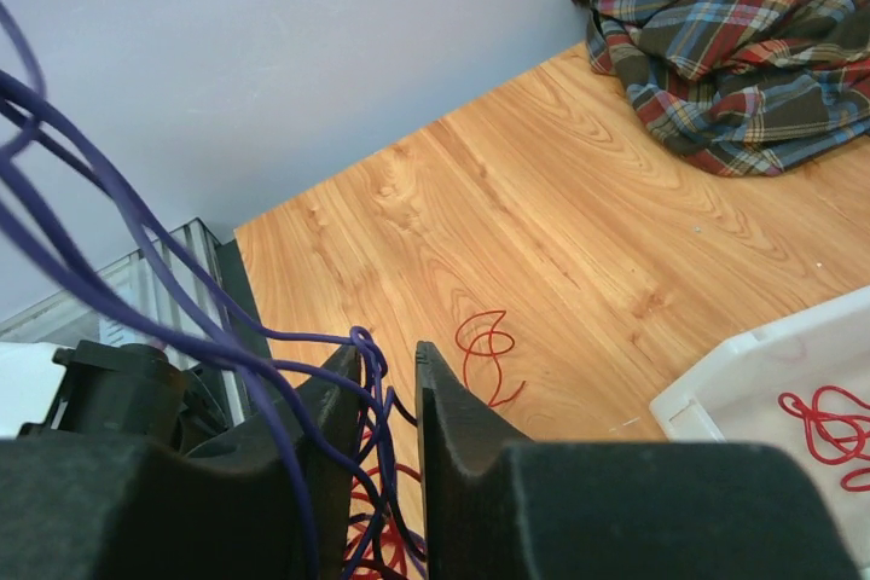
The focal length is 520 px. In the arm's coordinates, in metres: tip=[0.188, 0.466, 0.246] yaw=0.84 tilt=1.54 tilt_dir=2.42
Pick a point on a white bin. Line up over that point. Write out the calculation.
White bin: pixel (851, 343)
Where the gripper would land: (499, 539)
Gap right in the picture ≈ 0.220 m
Gap up in the picture ≈ 0.083 m
Picture right, in the arm's axes = (cos(yaw), sin(yaw)) = (cos(0.84), sin(0.84)) = (0.667, 0.745)
Picture up, in the arm's axes = (-sin(yaw), cos(yaw)) = (-0.745, 0.667)
Move = gap right × picture right + gap up × picture up = 0.220 × (0.667, 0.745) + 0.083 × (-0.745, 0.667) = (0.085, 0.219) m
Target = tip + move = (0.188, 0.466) + (0.085, 0.219) = (0.273, 0.685) m
Distance to move = √(0.085² + 0.219²) = 0.235 m
Lined up already (within 0.02 m)? 0.235 ≥ 0.02, so no
